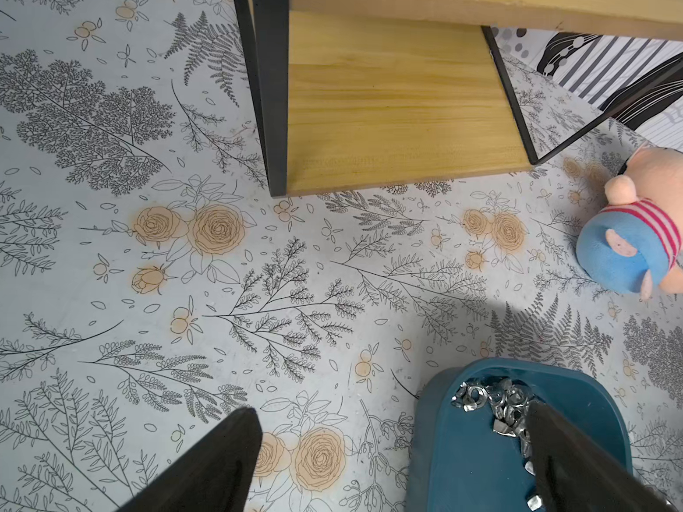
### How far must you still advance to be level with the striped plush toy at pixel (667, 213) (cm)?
22.7 cm ahead.

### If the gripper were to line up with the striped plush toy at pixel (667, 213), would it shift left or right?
It's right for the striped plush toy at pixel (667, 213).

